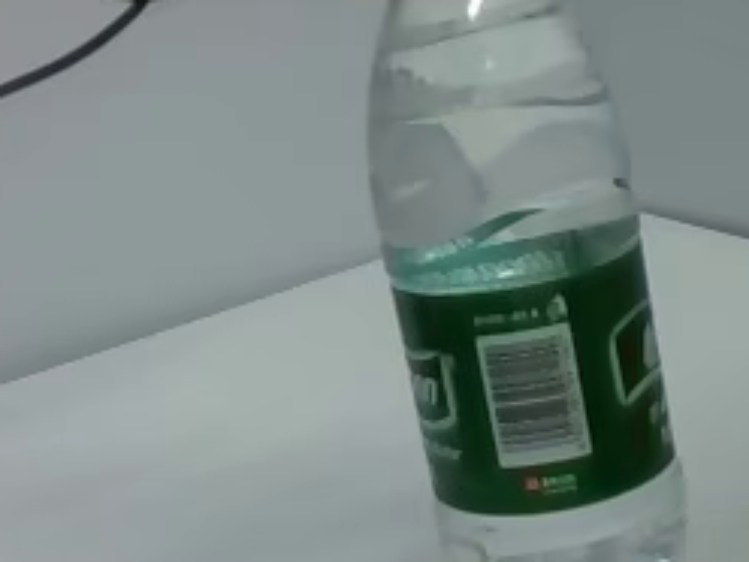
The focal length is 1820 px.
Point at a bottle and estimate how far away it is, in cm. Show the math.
Location: (502, 197)
Edges: (385, 248), (632, 202)
Span in the image = sqrt((632 - 385)^2 + (248 - 202)^2) = 251 px
Physical span ≈ 6.0 cm
Depth = focal length * physical span / span in the image = 1820 * 6.0 / 251 = 43.5 cm
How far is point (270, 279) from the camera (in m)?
0.92
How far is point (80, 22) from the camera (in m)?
0.85
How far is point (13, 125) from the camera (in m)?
0.84
